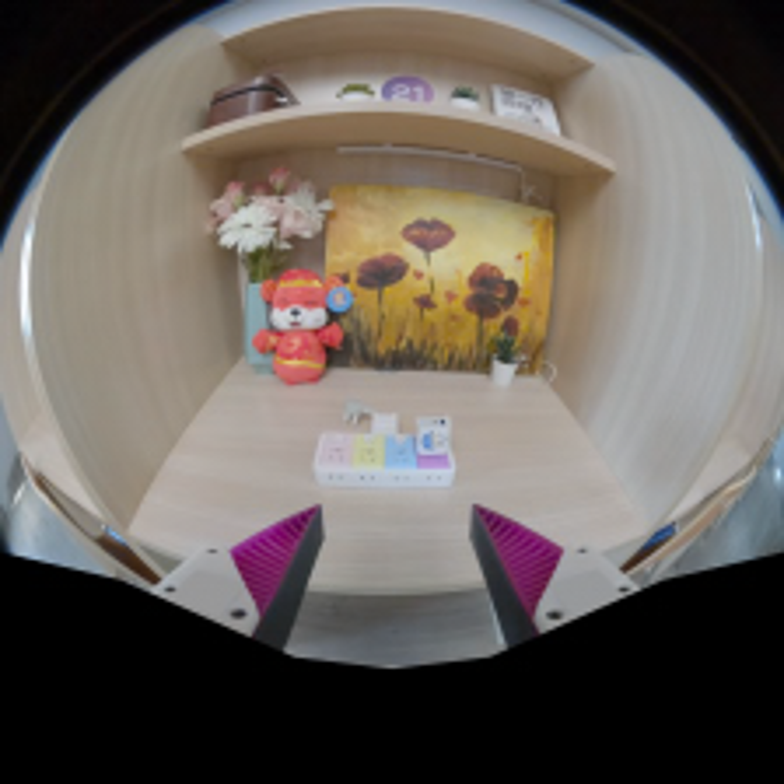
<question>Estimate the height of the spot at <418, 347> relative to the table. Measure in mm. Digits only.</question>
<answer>56</answer>
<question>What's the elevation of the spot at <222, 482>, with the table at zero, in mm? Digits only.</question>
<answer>0</answer>
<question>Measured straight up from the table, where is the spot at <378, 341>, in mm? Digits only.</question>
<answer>66</answer>
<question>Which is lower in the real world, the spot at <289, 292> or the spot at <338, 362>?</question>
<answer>spot at <338, 362></answer>
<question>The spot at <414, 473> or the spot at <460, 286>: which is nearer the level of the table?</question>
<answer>spot at <414, 473></answer>
